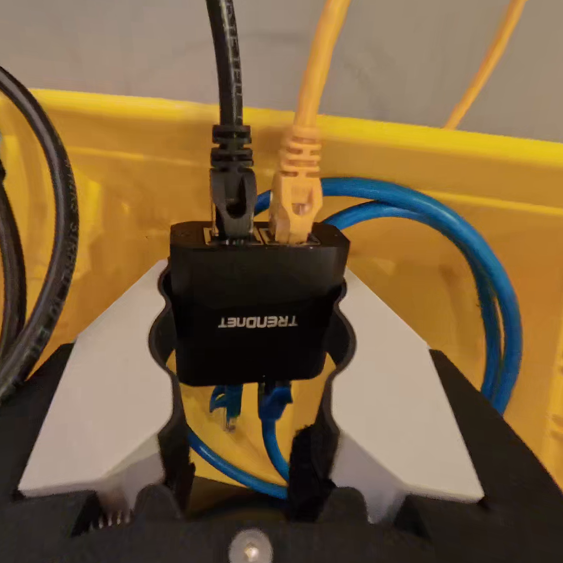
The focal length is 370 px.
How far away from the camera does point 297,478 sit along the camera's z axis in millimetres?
112

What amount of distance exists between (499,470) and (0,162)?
14.8cm

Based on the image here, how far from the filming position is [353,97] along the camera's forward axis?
0.699ft

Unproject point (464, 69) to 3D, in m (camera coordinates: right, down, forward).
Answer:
(0.094, -0.111, 0.213)

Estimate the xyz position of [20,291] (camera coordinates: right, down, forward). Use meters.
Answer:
(-0.077, 0.003, 0.101)

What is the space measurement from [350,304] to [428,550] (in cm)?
6.6

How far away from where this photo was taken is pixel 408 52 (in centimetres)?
21.5

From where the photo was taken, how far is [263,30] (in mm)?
219

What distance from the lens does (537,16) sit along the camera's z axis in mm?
215

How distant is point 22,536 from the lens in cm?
4.9

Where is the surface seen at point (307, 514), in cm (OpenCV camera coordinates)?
(0.6, 6.2, 9.4)

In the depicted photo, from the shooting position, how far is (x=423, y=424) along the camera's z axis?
0.074 m

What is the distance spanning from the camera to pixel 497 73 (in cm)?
21.2

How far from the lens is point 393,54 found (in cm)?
21.5
